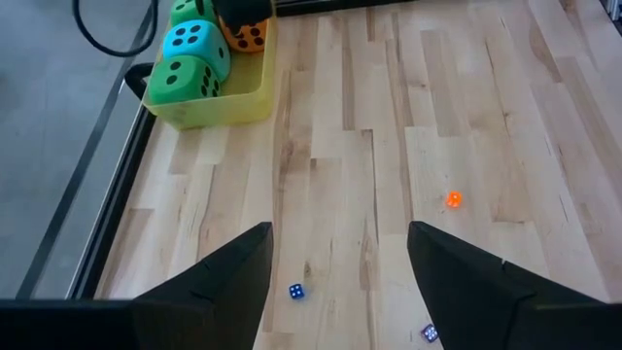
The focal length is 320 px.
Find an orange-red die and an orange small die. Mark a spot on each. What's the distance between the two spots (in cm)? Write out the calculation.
Orange-red die: pixel (247, 42), depth ≈ 54.6 cm
Orange small die: pixel (454, 197), depth ≈ 37.1 cm
Gap across the image ≈ 38.3 cm
Depth gap = 54.6 - 37.1 = 17.5 cm
Straight-line distance = √(gap across the image² + depth gap²) = √(38.3² + 17.5²) = 42.1 cm
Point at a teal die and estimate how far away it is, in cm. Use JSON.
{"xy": [195, 39], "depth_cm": 48.6}
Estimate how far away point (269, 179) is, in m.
0.437
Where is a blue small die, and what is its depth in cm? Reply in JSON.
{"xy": [296, 293], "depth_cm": 34.8}
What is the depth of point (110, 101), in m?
1.926
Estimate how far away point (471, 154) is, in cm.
40.5
